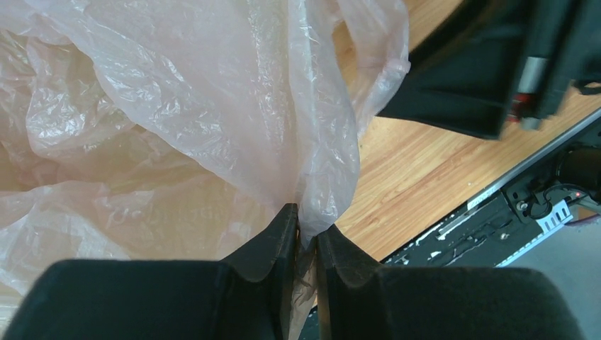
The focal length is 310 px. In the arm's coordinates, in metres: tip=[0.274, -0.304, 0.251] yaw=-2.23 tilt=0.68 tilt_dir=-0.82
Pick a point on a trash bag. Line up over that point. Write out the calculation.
Trash bag: pixel (184, 122)
Going straight down, the gripper lands at: (283, 149)
Offset right in the picture: about -0.070 m
Offset up in the picture: about 0.040 m
Picture right, in the arm's axes = (cos(yaw), sin(yaw)) = (cos(-2.23), sin(-2.23)) = (-0.612, -0.790)
Picture up, in the arm's axes = (-sin(yaw), cos(yaw)) = (0.790, -0.612)
Move = offset right * picture right + offset up * picture up = -0.070 * (-0.612, -0.790) + 0.040 * (0.790, -0.612) = (0.074, 0.031) m
Target = tip + move = (0.274, -0.304) + (0.074, 0.031) = (0.348, -0.273) m
Length of the move = sqrt(0.074^2 + 0.031^2) = 0.080 m
Already lined up (within 0.02 m)? 0.080 >= 0.02, so no
